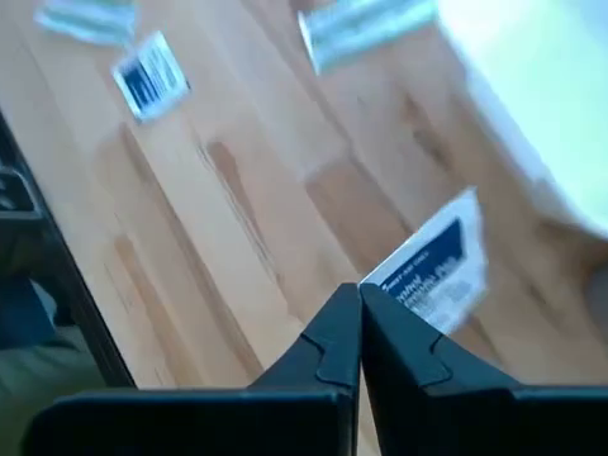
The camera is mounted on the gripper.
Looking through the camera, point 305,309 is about 0.266m away.
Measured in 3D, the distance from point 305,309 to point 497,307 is 0.116m.
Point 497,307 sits 0.230m from the camera.
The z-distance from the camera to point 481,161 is 0.236m.
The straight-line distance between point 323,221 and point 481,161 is 0.102m.
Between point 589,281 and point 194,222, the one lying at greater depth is point 194,222.
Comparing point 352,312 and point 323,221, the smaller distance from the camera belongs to point 352,312.
